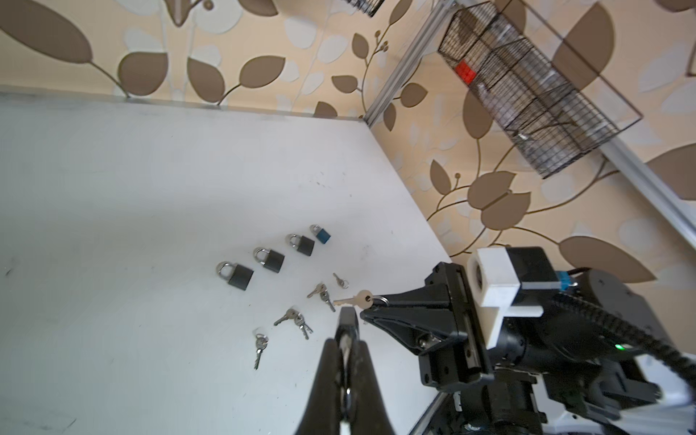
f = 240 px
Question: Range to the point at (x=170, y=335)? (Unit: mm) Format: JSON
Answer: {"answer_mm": 317}

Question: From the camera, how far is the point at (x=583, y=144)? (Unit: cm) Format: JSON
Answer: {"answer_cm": 49.0}

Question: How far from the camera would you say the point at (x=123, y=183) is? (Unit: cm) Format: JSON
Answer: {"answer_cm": 37.7}

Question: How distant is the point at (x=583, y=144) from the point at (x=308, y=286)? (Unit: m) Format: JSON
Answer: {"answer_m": 0.609}

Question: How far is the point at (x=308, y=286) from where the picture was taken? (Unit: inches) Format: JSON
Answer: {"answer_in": 17.7}

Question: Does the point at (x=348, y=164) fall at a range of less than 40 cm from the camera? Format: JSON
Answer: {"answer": false}

